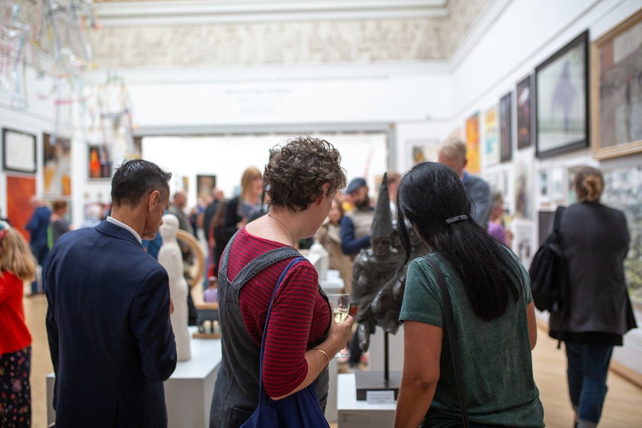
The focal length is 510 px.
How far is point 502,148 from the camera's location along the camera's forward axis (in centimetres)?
881

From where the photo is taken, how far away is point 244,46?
45.6 ft

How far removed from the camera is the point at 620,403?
4234mm

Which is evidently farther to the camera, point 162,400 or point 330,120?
point 330,120

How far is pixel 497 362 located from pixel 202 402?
1829 mm

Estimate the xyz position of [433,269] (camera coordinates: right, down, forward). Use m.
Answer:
(0.35, 0.17, 1.58)

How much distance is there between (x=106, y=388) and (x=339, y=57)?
1282 cm

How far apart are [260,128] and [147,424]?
39.7 feet

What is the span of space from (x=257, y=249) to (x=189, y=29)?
1399 cm

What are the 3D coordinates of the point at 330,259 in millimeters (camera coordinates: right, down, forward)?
(117, 591, 6621)

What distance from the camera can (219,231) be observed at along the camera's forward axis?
18.7 ft

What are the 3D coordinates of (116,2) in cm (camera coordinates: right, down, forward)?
(-557, -578, 1400)

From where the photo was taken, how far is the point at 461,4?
11922 mm

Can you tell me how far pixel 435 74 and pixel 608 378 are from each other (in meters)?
10.0

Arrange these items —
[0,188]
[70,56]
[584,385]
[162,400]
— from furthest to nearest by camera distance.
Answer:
[0,188], [70,56], [584,385], [162,400]

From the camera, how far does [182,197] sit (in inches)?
359

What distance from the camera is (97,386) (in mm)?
1953

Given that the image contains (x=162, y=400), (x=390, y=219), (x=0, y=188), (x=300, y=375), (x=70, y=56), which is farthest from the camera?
(x=0, y=188)

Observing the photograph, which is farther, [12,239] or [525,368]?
[12,239]

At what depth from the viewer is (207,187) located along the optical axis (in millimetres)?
13422

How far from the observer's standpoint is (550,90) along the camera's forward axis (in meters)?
6.76

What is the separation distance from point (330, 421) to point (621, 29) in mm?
4489

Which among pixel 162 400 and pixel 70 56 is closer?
pixel 162 400
